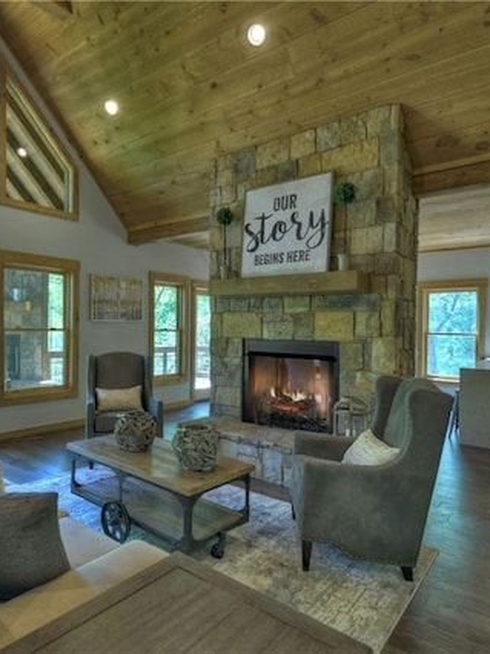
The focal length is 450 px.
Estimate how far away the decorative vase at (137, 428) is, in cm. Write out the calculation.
Edge pixels: (135, 409), (135, 453)
Actual span ≈ 29.6 cm
Apparent span = 453 - 409 = 44 px
Distance = focal length × actual span / apparent span = 450 × 29.6 / 44 = 302.7 cm
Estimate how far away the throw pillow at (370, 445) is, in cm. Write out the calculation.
Edge pixels: (344, 452), (400, 452)
Actual span ≈ 31.5 cm
Apparent span = 400 - 344 = 56 px
Distance = focal length × actual span / apparent span = 450 × 31.5 / 56 = 253.1 cm
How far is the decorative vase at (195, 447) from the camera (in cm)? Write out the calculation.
Edge pixels: (195, 421), (195, 472)
Actual span ≈ 30.0 cm
Apparent span = 472 - 421 = 51 px
Distance = focal length × actual span / apparent span = 450 × 30.0 / 51 = 264.7 cm
